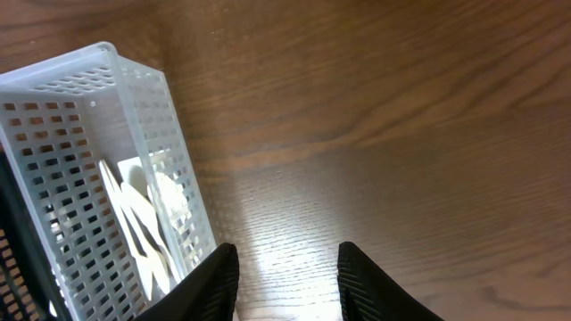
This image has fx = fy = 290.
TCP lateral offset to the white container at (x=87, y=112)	8.5 in to the left
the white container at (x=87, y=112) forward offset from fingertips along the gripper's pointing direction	9.3 in
